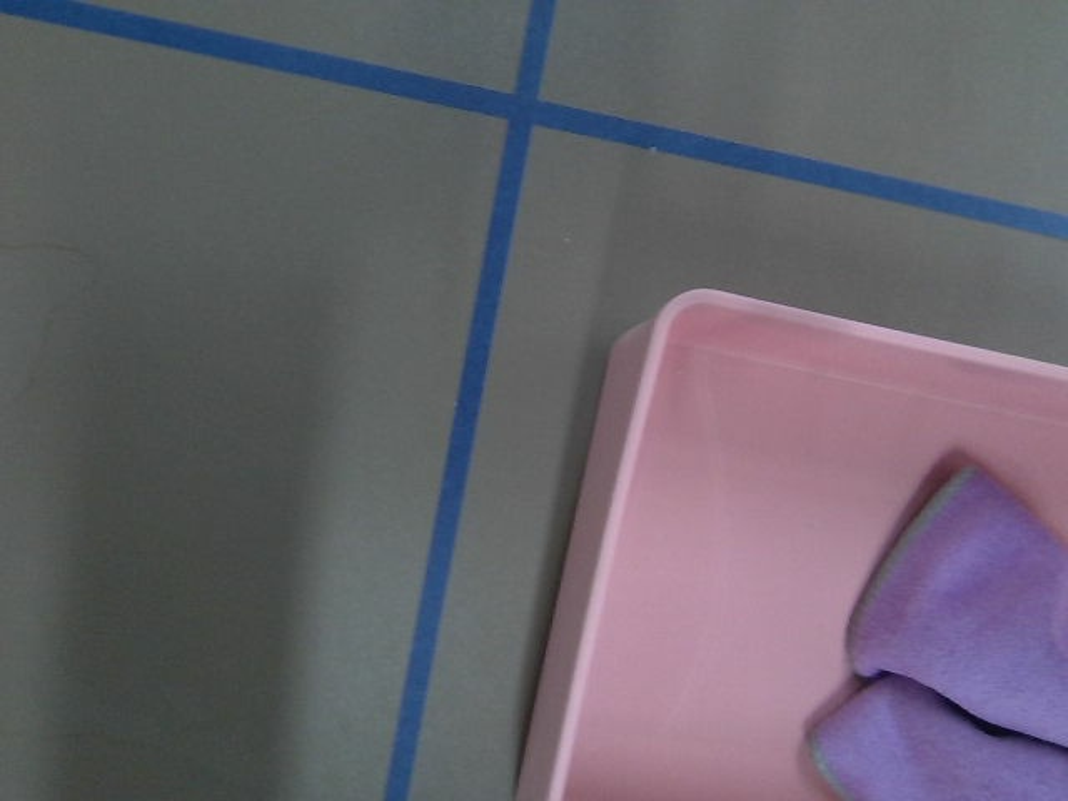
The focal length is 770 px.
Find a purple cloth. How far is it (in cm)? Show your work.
Position in the image: (895, 743)
Endpoints: (810, 738), (1030, 738)
Span in pixels = 1030 - 810 = 220 px
Physical span ≈ 9.1 cm
Depth = focal length · physical span / span in pixels = 770 · 9.1 / 220 = 31.9 cm
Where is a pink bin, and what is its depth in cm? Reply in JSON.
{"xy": [773, 438], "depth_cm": 33.8}
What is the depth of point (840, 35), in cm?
33.0
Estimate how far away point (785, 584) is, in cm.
34.4
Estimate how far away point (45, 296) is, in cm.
30.4
